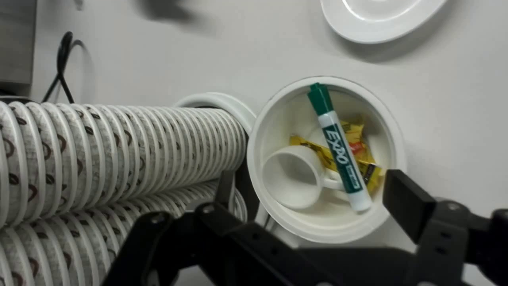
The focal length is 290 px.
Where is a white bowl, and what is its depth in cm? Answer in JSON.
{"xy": [328, 223], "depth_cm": 27.7}
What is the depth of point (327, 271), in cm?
7.7
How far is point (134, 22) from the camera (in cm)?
51.7
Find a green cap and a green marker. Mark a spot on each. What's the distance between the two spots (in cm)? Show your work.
Green cap: pixel (318, 95), depth ≈ 26.2 cm
Green marker: pixel (360, 201), depth ≈ 25.3 cm
Difference in the image plane ≈ 9.9 cm
Depth difference = 26.2 - 25.3 = 0.9 cm
Straight-line distance = √(difference in the image plane² + depth difference²) = √(9.9² + 0.9²) = 9.9 cm
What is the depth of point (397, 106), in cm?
27.9
